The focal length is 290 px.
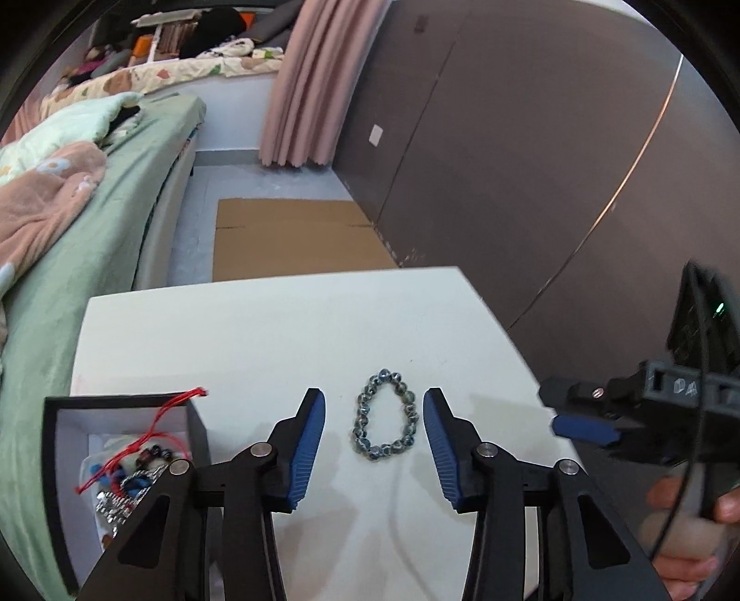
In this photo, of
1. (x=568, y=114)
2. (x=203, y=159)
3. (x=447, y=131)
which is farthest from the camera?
(x=203, y=159)

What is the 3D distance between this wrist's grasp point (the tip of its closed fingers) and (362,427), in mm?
77

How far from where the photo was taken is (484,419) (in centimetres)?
23.4

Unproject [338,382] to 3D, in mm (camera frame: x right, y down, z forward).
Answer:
(-26, 47, 217)

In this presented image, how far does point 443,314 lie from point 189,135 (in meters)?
1.199

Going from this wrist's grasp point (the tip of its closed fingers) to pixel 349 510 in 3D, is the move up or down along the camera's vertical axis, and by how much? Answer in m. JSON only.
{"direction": "down", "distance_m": 0.088}

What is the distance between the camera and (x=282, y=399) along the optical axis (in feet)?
0.635

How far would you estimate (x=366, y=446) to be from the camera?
18.3 cm

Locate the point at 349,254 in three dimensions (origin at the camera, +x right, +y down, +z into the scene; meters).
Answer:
(-0.084, -0.252, 1.055)

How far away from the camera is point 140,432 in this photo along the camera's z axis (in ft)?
0.394

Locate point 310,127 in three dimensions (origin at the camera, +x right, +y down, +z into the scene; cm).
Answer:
(-32.0, -100.1, 119.7)

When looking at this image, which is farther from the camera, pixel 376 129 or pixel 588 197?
pixel 376 129

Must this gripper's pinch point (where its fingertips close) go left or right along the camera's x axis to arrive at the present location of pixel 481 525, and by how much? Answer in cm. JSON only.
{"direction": "right", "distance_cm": 2.6}

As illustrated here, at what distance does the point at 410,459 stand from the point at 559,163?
67.5 centimetres

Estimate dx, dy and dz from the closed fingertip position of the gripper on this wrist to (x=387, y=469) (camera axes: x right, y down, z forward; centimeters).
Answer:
(1.1, 7.0, 5.3)

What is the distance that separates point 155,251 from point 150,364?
461mm

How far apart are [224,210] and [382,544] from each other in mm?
1241

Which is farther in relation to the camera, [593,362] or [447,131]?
[447,131]

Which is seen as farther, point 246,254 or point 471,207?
point 246,254

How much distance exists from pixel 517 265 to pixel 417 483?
2.038 ft

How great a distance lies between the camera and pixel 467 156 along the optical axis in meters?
0.709

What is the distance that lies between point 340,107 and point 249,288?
143.4cm

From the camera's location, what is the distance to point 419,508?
16.9 centimetres

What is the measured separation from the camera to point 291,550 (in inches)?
5.01

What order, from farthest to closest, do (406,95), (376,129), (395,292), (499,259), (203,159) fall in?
1. (203,159)
2. (376,129)
3. (406,95)
4. (499,259)
5. (395,292)

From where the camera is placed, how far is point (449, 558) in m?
0.145

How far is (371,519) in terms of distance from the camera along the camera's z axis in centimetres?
15.6
